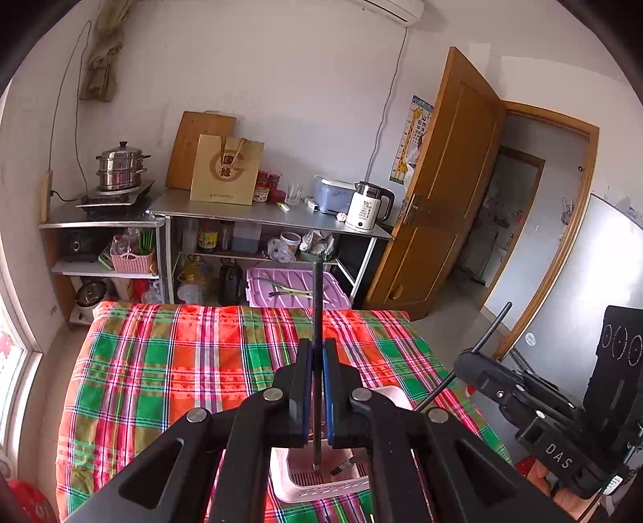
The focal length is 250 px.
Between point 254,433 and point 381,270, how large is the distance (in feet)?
4.639

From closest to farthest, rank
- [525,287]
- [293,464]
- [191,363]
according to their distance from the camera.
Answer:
[293,464] < [191,363] < [525,287]

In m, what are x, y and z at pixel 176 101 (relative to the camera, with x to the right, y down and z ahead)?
(-0.767, -0.966, 0.897)

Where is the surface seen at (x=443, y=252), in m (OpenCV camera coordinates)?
(0.898, -0.213, 1.618)

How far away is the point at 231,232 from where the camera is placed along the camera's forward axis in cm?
131.9

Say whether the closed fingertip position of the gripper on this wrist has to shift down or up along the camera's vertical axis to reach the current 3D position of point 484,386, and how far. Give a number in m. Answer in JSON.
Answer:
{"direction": "down", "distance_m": 0.029}

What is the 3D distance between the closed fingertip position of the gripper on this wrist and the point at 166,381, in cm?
33.1

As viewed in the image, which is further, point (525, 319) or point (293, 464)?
point (525, 319)

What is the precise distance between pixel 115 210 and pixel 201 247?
57.5 centimetres

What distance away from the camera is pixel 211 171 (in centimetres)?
97.1

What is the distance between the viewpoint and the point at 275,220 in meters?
1.058

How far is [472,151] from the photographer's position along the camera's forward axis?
3.906 ft

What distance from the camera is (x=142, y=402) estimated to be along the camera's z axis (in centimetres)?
26.8

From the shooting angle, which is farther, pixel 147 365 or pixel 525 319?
pixel 525 319

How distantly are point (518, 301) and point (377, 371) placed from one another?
2656 millimetres

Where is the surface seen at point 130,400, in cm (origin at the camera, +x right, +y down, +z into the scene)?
(-28.5, 18.1, 26.1)

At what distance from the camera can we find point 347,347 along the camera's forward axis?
512mm

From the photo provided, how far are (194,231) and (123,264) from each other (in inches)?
17.80

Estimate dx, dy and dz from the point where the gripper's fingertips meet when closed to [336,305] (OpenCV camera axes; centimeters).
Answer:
(9.4, 8.9, 116.5)

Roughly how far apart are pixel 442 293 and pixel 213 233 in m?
2.502

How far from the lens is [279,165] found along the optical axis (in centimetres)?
130.9

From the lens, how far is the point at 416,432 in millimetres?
66

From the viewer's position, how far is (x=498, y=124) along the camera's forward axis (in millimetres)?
1148

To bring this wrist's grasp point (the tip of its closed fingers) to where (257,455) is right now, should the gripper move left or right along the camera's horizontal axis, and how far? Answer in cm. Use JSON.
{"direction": "left", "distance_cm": 1.6}

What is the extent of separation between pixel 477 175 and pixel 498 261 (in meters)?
2.534

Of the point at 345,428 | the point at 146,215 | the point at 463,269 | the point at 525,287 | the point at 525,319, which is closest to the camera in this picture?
the point at 345,428

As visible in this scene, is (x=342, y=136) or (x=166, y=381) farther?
(x=342, y=136)
